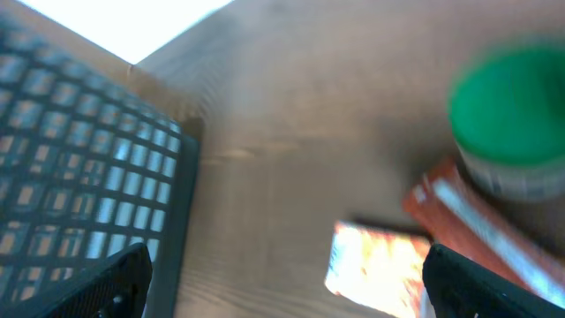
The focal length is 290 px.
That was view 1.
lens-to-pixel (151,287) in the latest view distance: 343 millimeters.
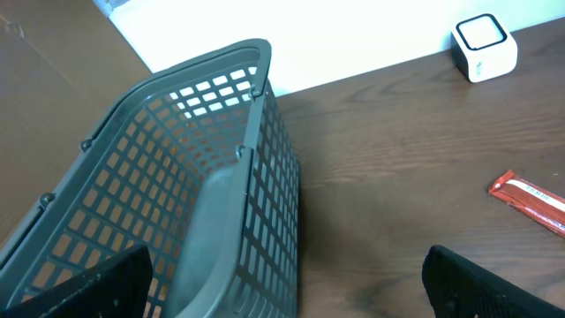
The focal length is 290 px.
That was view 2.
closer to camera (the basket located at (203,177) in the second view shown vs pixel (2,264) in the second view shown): Pixel (2,264) in the second view shown.
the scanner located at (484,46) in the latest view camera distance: 556 millimeters.
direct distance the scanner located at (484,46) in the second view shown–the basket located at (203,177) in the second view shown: 649 millimeters.
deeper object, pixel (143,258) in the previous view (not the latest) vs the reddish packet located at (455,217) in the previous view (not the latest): The reddish packet located at (455,217) in the previous view (not the latest).
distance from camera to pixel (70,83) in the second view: 569 millimeters.
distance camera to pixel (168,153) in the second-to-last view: 386 millimeters.
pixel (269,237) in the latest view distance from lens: 322 millimeters.
